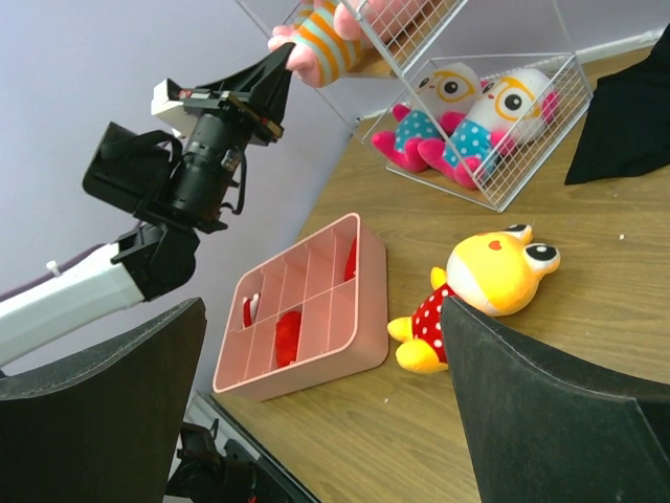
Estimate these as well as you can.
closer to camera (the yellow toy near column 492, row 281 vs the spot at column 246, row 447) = yellow toy near column 492, row 281
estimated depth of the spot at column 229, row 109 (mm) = 401
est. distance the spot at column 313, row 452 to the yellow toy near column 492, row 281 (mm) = 344
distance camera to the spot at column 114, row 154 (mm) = 367
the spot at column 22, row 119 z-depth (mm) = 641
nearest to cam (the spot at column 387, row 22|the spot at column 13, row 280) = spot at column 387, row 22
